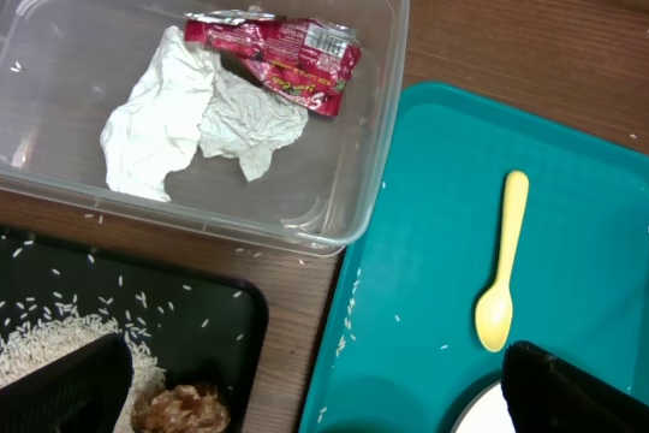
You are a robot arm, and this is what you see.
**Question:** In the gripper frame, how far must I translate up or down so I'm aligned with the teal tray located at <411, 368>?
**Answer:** Down: 0.183 m.

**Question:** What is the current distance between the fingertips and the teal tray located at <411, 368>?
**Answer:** 0.259 m.

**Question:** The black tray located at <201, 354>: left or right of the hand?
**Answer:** Left.

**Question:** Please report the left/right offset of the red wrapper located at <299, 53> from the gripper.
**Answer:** Left: 0.015 m.

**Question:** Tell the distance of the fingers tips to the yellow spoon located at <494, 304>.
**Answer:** 0.281 m.

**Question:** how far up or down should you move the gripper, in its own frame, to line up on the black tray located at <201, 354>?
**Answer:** Down: 0.156 m.

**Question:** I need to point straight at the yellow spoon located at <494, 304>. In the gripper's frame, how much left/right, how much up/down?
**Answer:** Right: 0.150 m, then down: 0.139 m.

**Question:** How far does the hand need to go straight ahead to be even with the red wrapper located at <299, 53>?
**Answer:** 0.272 m.

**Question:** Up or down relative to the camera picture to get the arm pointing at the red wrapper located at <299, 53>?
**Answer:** Up.

